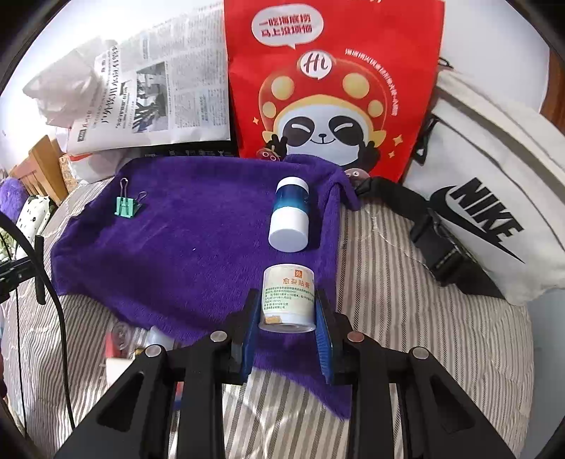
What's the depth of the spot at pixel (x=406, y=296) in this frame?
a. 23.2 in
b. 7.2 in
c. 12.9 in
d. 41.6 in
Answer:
b
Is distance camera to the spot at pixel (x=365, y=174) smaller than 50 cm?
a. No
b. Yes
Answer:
b
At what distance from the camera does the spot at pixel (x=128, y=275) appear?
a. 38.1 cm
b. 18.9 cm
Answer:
b
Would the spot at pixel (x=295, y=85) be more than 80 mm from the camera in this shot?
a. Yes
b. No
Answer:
a
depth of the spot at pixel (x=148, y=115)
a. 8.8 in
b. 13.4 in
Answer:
a
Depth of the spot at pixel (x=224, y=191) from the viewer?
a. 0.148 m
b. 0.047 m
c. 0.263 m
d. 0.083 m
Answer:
c
